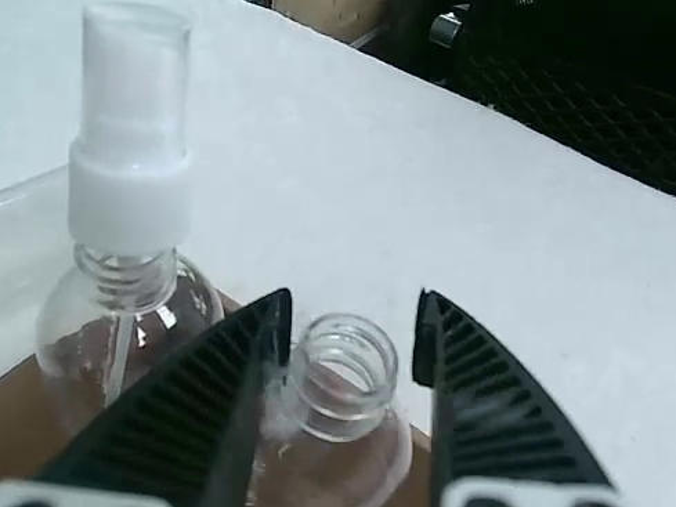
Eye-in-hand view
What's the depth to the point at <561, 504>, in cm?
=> Around 7.9 cm.
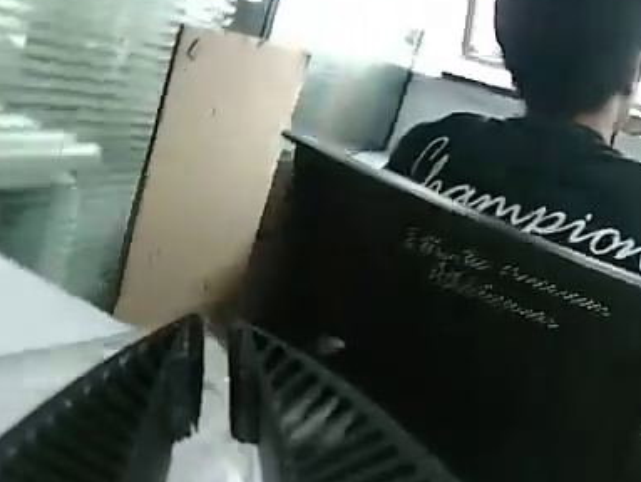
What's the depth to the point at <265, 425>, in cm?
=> Around 11.0 cm.
